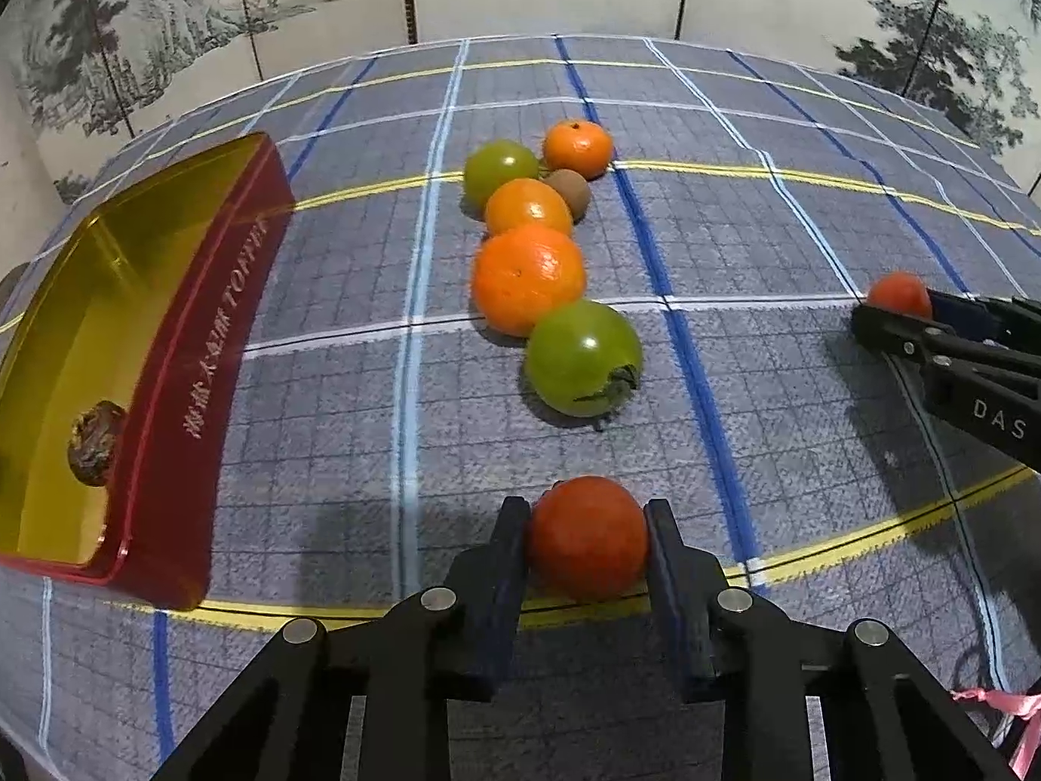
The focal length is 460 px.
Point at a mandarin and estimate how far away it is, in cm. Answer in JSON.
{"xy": [578, 148], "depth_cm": 21.5}
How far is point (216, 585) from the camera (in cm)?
11.1
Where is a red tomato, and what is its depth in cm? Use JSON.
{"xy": [588, 536], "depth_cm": 9.8}
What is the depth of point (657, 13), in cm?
64.2
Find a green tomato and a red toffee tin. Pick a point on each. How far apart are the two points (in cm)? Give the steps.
Green tomato: at (584, 359), depth ≈ 13.2 cm
Red toffee tin: at (205, 363), depth ≈ 13.1 cm
Gap in the image plane ≈ 14.1 cm
Depth gap = 13.2 − 13.1 = 0.1 cm
Distance = √(gap in the image plane² + depth gap²) = √(14.1² + 0.1²) = 14.1 cm
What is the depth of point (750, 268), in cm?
20.4
